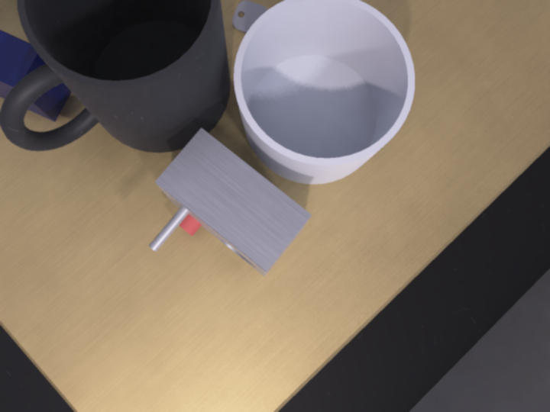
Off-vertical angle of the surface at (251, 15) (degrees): 90
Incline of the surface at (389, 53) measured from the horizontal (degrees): 87
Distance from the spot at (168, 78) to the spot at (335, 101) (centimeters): 13
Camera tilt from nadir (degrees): 9
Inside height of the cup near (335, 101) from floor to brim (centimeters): 6
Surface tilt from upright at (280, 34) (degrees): 3
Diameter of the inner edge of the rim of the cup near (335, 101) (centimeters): 8
